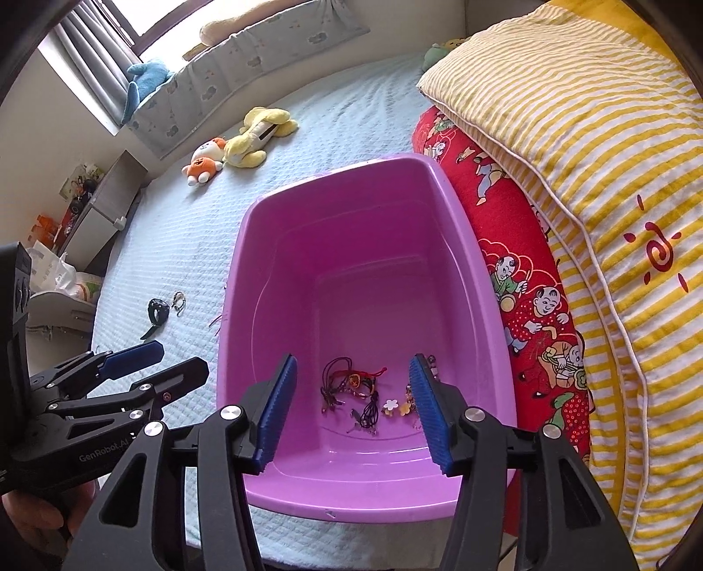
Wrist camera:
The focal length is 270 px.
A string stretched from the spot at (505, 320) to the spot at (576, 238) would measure 9.0 cm.
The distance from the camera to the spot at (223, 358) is 24.2 cm.
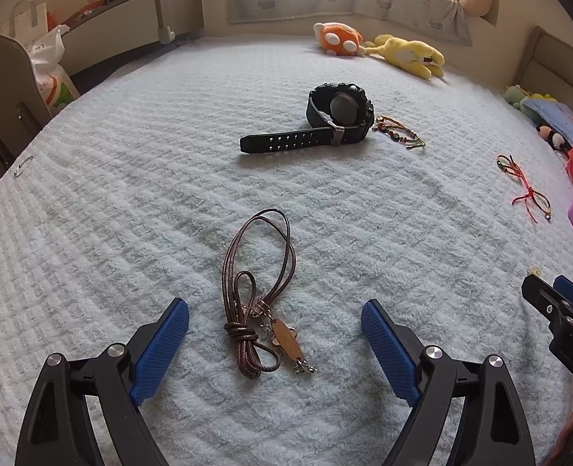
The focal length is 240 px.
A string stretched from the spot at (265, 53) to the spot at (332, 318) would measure 61.0 cm.
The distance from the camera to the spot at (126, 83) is 38.1 cm.
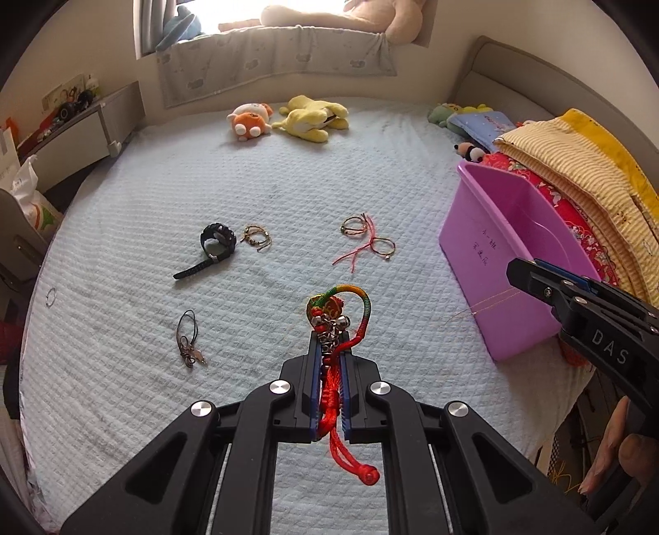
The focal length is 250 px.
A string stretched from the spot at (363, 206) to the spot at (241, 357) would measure 40.4 cm.
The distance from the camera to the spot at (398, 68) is 98.2 cm.
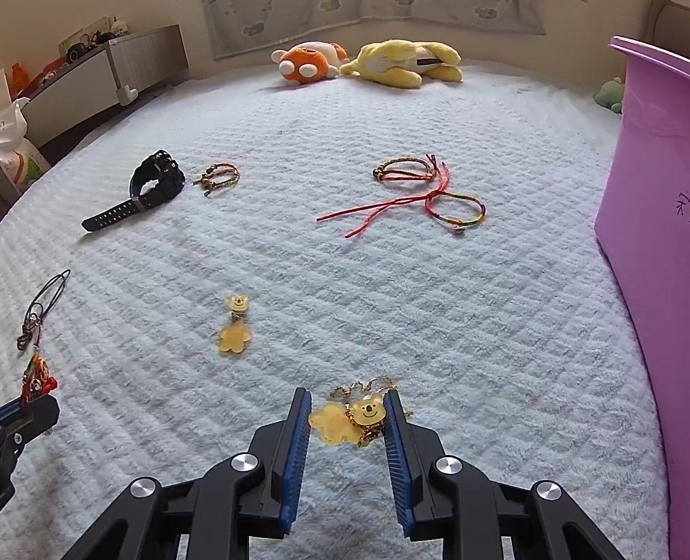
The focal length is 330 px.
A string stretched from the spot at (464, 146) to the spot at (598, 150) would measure 28.7 cm.
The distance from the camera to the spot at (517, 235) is 23.9 cm.
